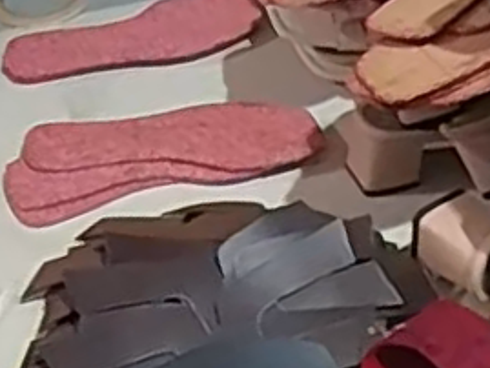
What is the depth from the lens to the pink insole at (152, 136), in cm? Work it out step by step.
Edge pixels: (23, 140), (320, 138)
Real span across the line of sight ≈ 24.7 cm
Apparent span = sqrt((320 - 23)^2 + (140 - 138)^2) = 297 px
Focal length ≈ 1040 px
Depth = focal length * real span / apparent span = 1040 * 24.7 / 297 = 86.5 cm
